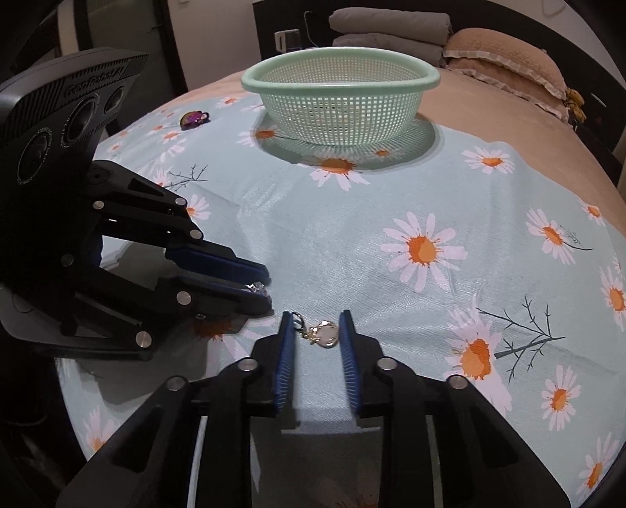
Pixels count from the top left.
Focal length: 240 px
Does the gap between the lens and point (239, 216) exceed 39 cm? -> No.
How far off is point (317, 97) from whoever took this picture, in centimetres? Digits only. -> 14
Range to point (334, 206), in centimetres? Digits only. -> 16
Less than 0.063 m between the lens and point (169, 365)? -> No.
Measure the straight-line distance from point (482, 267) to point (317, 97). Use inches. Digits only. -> 6
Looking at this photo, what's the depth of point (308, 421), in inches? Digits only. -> 3
